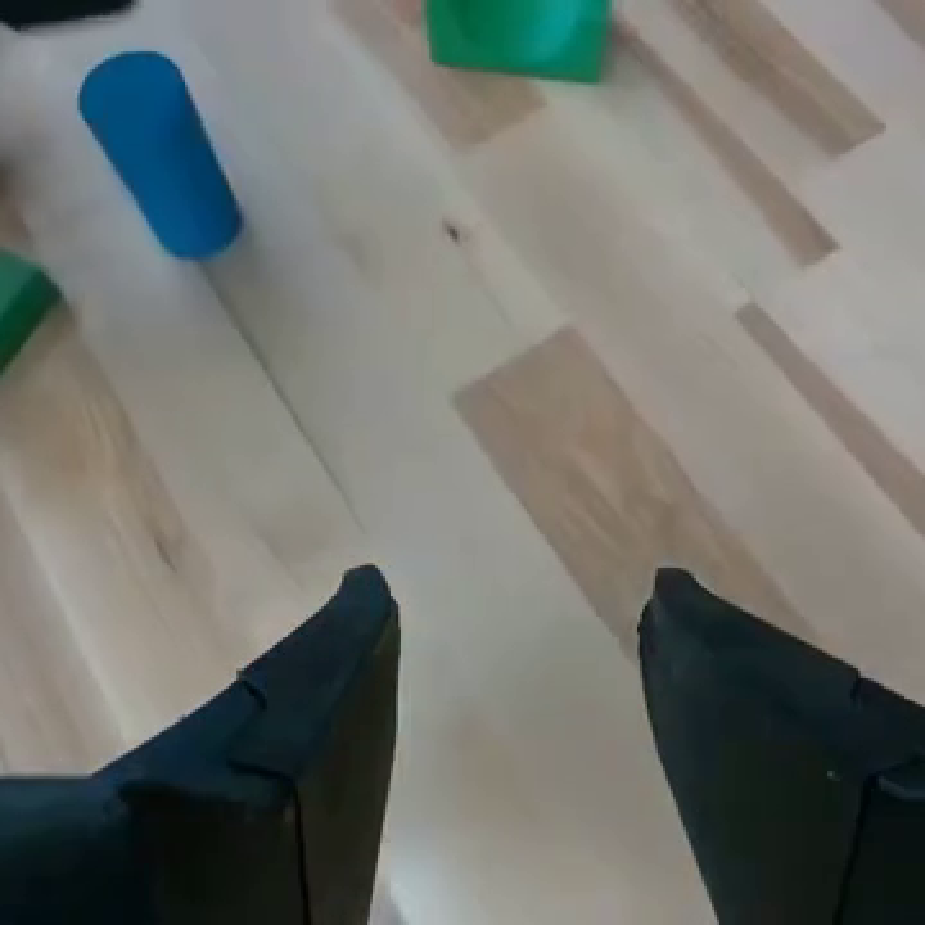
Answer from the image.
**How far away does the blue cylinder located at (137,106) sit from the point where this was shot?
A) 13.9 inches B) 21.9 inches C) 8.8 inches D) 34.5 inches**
C)

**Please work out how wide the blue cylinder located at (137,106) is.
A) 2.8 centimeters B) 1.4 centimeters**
A)

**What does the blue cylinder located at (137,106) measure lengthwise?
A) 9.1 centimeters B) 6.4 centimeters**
B)

